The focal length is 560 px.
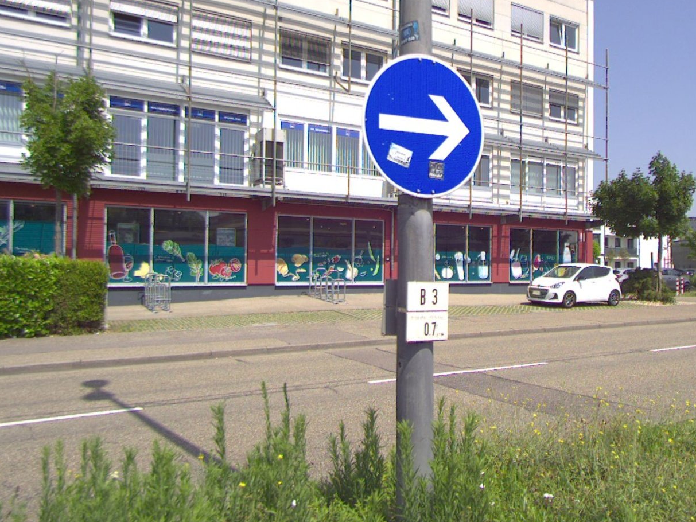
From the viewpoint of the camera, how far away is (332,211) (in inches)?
834

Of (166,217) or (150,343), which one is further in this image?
(166,217)

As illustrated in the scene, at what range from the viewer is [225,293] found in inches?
769

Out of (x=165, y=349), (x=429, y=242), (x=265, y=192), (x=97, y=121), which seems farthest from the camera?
(x=429, y=242)

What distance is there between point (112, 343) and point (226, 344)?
6.79 ft

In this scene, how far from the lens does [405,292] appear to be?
2093 cm

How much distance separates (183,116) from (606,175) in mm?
16398

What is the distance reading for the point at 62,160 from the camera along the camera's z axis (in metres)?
12.3

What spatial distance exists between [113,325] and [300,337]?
14.6ft

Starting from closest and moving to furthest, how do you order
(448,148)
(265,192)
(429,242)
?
(448,148), (265,192), (429,242)

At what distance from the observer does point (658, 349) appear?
31.1 feet

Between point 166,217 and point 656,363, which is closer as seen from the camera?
point 656,363

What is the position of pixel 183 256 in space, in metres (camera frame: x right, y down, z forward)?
(-5.33, -0.16, 18.95)

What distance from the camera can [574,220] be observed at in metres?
26.7

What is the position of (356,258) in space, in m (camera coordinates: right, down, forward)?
(0.36, -0.11, 21.72)

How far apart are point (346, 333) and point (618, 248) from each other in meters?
58.0

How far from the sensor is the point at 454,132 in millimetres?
2428

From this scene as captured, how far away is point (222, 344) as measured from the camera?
10420 millimetres

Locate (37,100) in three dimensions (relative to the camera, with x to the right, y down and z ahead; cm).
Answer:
(-665, -333, 1270)

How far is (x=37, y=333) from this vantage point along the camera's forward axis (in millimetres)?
11557

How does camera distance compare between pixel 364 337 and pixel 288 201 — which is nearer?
pixel 364 337

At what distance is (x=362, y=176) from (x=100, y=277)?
1180 centimetres

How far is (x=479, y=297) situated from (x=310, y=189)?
711 cm
